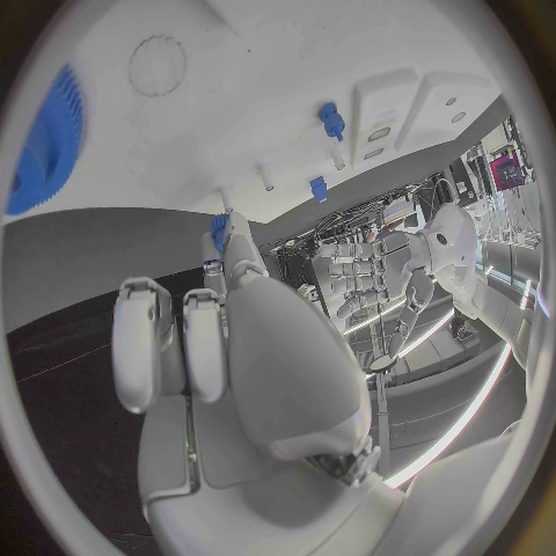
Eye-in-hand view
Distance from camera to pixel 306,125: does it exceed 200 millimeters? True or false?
false
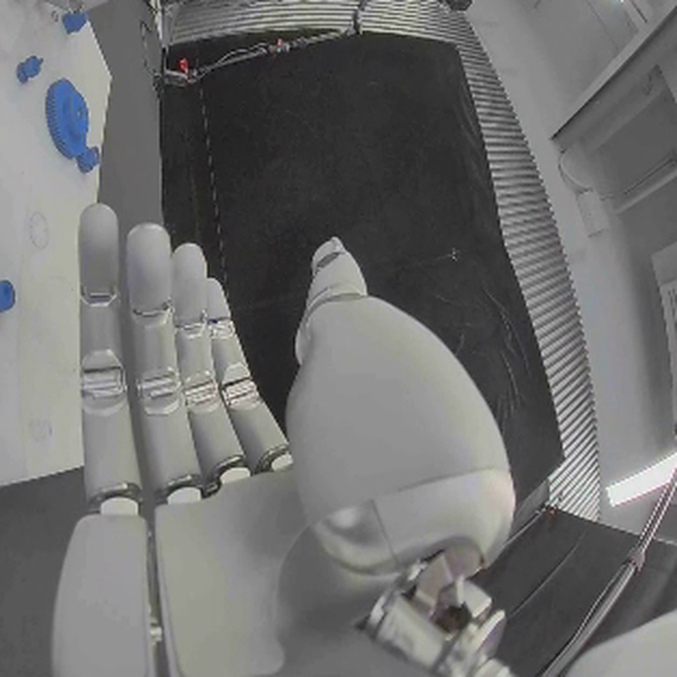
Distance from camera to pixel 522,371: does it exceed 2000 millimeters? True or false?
false
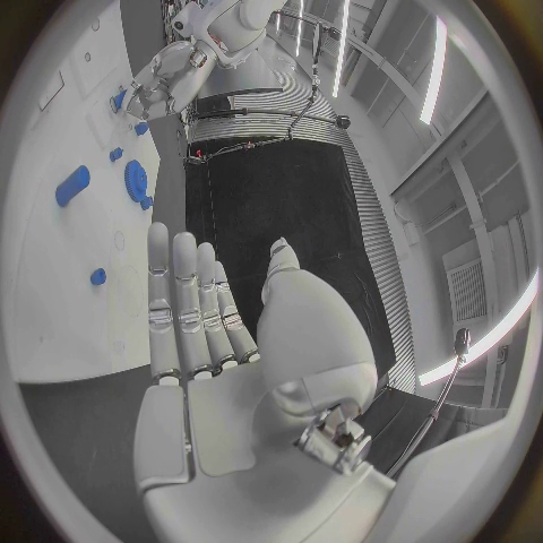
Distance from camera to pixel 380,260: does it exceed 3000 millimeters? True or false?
false
